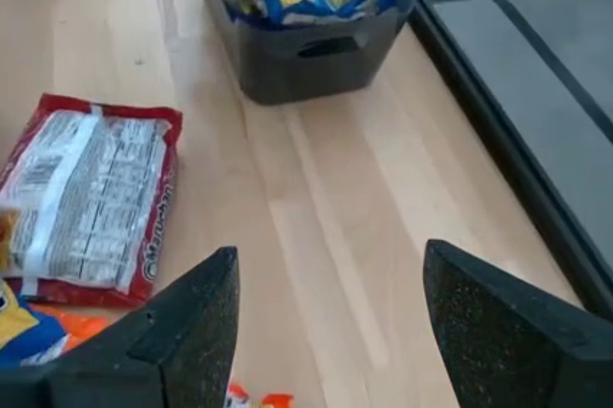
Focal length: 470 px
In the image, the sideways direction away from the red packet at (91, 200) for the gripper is right.
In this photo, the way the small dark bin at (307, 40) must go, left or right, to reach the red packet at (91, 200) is left.
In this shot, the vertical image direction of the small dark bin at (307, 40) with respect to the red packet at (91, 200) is up.
